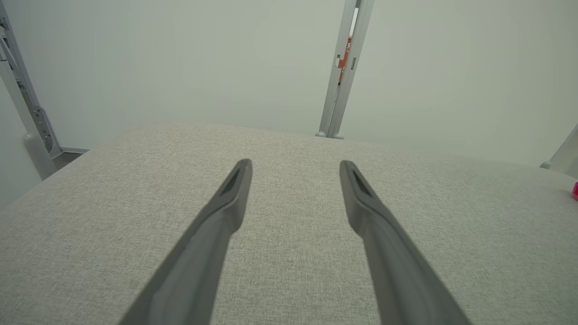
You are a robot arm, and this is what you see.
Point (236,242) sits 21.8 centimetres from the camera.
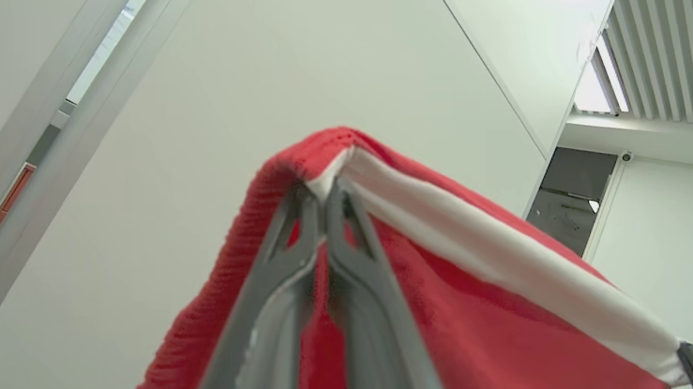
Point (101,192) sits 45.2 centimetres from the camera.
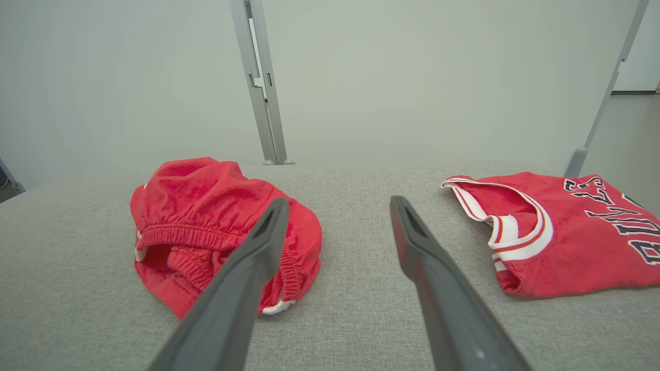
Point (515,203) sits 28.2 centimetres from the camera.
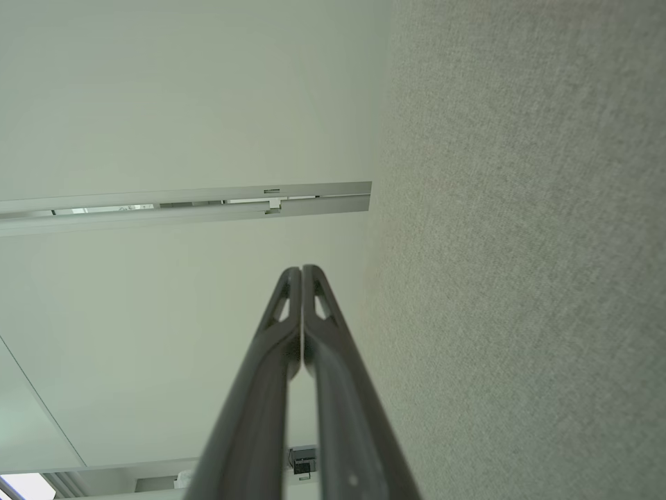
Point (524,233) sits 17.5 centimetres from the camera.
